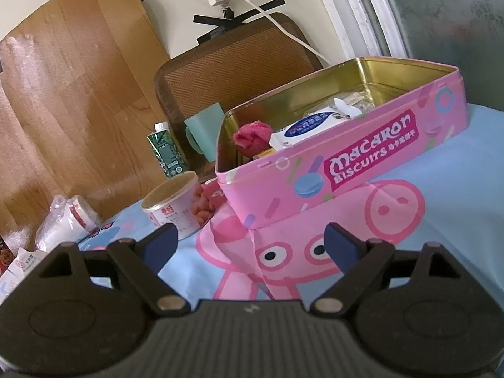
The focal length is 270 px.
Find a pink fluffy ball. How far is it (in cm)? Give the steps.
Position in the image: (252, 135)
Opposite edges: (236, 148), (271, 128)
Size in pixels = √((271 - 236)² + (148 - 128)²) = 40 px
Real size ≈ 6.4 cm
Distance = focal length × real size / size in pixels = 270 × 6.4 / 40 = 43.2 cm
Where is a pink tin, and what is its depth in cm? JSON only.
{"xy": [364, 163], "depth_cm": 24.2}
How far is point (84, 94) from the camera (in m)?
0.501
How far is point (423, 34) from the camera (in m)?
0.382
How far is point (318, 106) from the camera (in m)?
0.475
